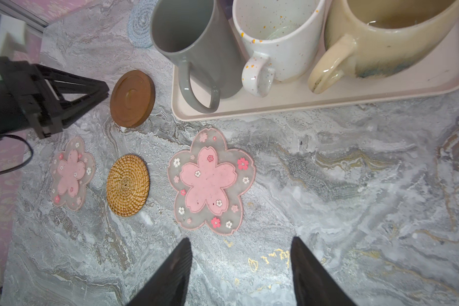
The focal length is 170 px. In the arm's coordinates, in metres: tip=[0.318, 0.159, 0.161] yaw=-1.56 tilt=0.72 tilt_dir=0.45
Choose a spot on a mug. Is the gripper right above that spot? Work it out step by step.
Mug: pixel (381, 35)
Spot straight below the gripper: (276, 208)
Gap right in the picture ≈ 0.102 m
Gap up in the picture ≈ 0.139 m
Picture right, in the arm's axes = (cos(yaw), sin(yaw)) = (cos(-1.56), sin(-1.56)) = (0.011, -1.000)
Picture up, in the arm's axes = (-sin(yaw), cos(yaw)) = (1.000, 0.011)
Move = gap right × picture right + gap up × picture up = 0.102 × (0.011, -1.000) + 0.139 × (1.000, 0.011) = (0.140, -0.100) m
Target = tip + move = (0.318, 0.159) + (0.140, -0.100) = (0.458, 0.059) m
Length of the move = √(0.140² + (-0.100)²) = 0.172 m
Lined up (within 0.02 m)? 0.172 ≥ 0.02, so no
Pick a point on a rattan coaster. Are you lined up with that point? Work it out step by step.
Rattan coaster: pixel (128, 179)
Spot straight below the gripper: (276, 208)
Gap right in the picture ≈ -0.272 m
Gap up in the picture ≈ 0.039 m
Picture right, in the arm's axes = (cos(yaw), sin(yaw)) = (cos(-1.56), sin(-1.56)) = (0.011, -1.000)
Picture up, in the arm's axes = (-sin(yaw), cos(yaw)) = (1.000, 0.011)
Move = gap right × picture right + gap up × picture up = -0.272 × (0.011, -1.000) + 0.039 × (1.000, 0.011) = (0.036, 0.272) m
Target = tip + move = (0.318, 0.159) + (0.036, 0.272) = (0.354, 0.431) m
Length of the move = √(0.036² + 0.272²) = 0.274 m
Lined up (within 0.02 m)? 0.274 ≥ 0.02, so no
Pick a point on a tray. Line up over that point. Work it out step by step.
Tray: pixel (436, 72)
Spot straight below the gripper: (276, 208)
Gap right in the picture ≈ 0.183 m
Gap up in the picture ≈ 0.143 m
Picture right, in the arm's axes = (cos(yaw), sin(yaw)) = (cos(-1.56), sin(-1.56)) = (0.011, -1.000)
Picture up, in the arm's axes = (-sin(yaw), cos(yaw)) = (1.000, 0.011)
Move = gap right × picture right + gap up × picture up = 0.183 × (0.011, -1.000) + 0.143 × (1.000, 0.011) = (0.145, -0.181) m
Target = tip + move = (0.318, 0.159) + (0.145, -0.181) = (0.463, -0.022) m
Length of the move = √(0.145² + (-0.181)²) = 0.232 m
Already lined up (within 0.02 m)? 0.232 ≥ 0.02, so no
